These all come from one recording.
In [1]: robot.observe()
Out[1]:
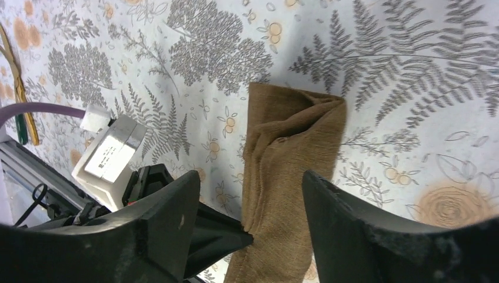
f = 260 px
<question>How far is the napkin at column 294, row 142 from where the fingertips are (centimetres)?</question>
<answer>That's about 6.9 centimeters.</answer>
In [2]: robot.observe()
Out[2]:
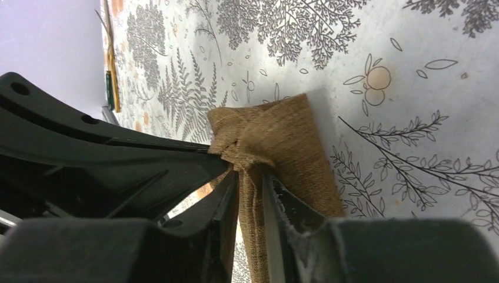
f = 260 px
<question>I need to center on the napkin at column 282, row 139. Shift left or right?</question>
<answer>Pretty sure it's right.</answer>
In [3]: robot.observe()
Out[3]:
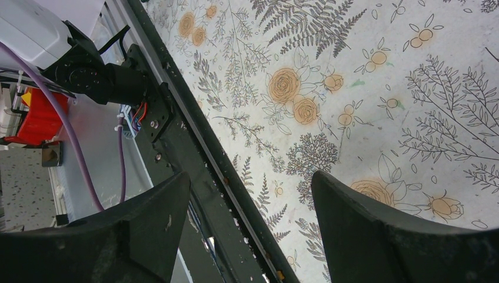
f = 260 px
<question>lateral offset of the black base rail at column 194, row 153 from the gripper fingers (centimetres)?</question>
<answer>Close to 8.1 centimeters left.</answer>
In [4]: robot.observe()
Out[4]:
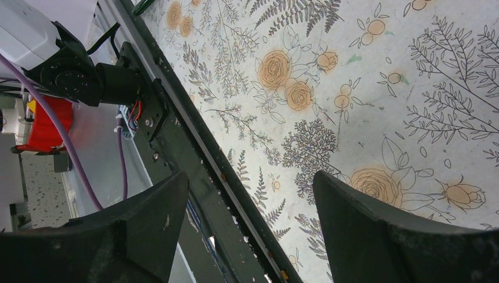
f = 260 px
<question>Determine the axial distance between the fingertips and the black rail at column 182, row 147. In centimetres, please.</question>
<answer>Close to 14.7 centimeters.</answer>
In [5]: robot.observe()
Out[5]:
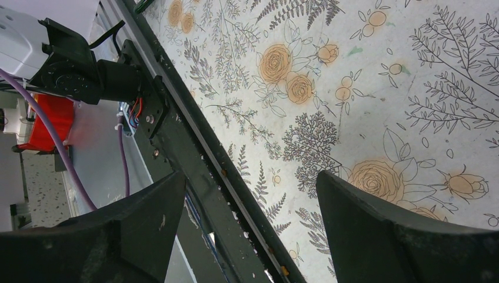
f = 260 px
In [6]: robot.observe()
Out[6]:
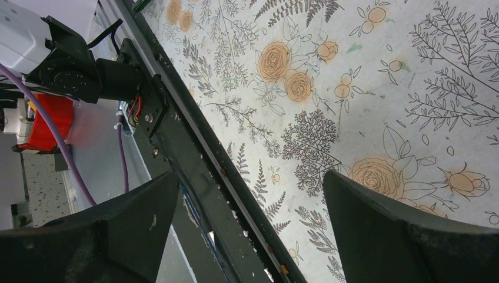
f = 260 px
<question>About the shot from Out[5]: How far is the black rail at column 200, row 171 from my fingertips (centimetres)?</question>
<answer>About 19.9 centimeters.</answer>
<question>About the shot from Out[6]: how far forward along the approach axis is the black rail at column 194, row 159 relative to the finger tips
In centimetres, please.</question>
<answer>12.2 centimeters in the pointing direction.</answer>
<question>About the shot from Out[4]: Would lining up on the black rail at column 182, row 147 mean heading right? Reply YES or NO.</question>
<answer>NO</answer>
